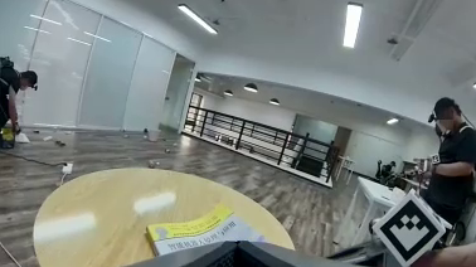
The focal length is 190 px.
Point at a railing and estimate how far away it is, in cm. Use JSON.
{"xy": [291, 150], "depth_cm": 504.6}
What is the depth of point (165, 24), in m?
4.162
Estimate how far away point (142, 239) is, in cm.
31.8
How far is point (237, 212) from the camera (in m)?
0.541
